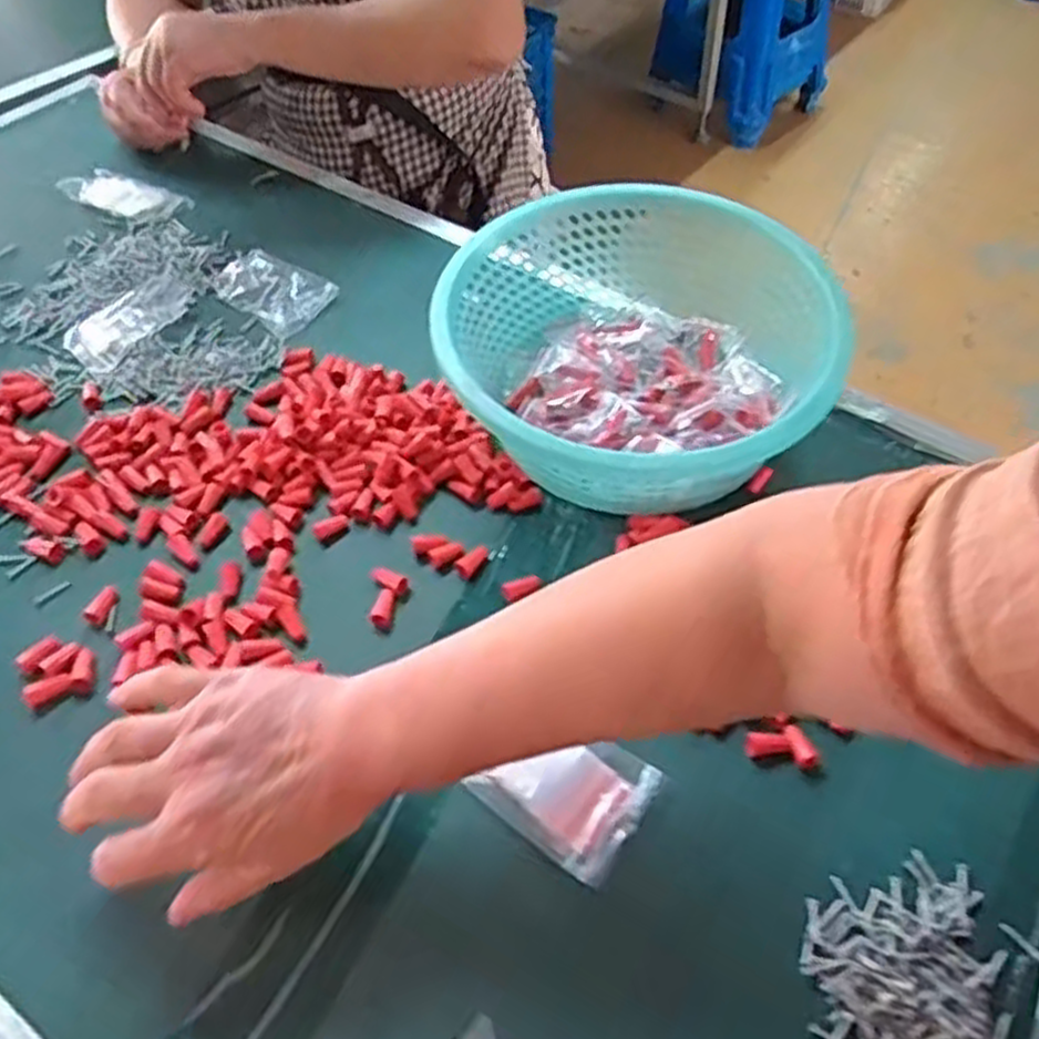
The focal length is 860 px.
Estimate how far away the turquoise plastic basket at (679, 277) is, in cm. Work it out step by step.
Edges: (430, 346), (855, 346)
Actual span ≈ 30.1 cm
Span in pixels = 855 − 430 = 425 px
Distance from the camera = focal length × actual span ÷ span in pixels = 860 × 30.1 ÷ 425 = 60.9 cm
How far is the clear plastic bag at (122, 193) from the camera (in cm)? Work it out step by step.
Edges: (60, 180), (173, 213)
Actual span ≈ 11.1 cm
Span in pixels = √((173 − 60)² + (213 − 180)²) = 118 px
Distance from the camera = focal length × actual span ÷ span in pixels = 860 × 11.1 ÷ 118 = 80.9 cm
